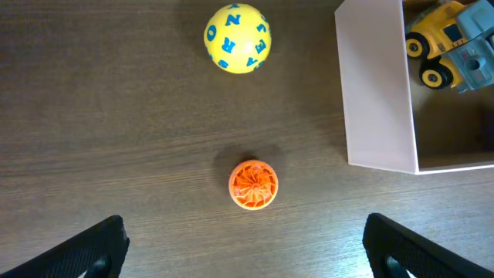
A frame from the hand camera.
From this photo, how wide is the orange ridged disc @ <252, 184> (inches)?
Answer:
~2.0 inches
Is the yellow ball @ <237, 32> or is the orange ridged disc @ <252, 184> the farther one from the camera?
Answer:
the orange ridged disc
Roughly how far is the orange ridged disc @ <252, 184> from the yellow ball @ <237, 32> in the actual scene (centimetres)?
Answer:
~14.7 centimetres
